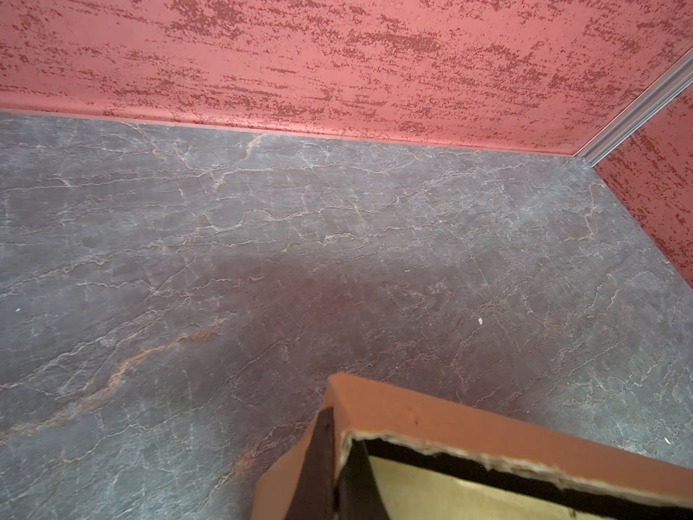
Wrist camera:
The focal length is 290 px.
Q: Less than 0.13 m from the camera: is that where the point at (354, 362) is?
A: No.
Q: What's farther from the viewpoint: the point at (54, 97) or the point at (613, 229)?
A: The point at (613, 229).
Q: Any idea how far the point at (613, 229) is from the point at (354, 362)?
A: About 0.543 m.
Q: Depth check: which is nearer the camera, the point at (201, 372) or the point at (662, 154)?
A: The point at (201, 372).
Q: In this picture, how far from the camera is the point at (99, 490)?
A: About 0.183 m.
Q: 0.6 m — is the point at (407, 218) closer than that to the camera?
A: Yes.
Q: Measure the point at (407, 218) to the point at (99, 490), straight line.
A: About 0.371 m.
